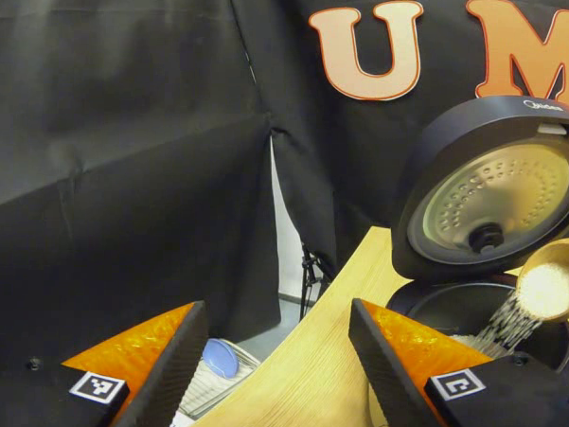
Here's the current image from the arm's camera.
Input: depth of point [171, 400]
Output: 8.8 cm
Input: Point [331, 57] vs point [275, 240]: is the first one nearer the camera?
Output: yep
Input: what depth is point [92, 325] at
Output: 51.7 cm
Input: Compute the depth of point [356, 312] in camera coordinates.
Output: 14.4 cm
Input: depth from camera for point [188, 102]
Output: 70.2 cm
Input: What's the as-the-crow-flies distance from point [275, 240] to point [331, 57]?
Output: 83.3 cm
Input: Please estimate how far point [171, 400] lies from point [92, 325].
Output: 59.9 cm
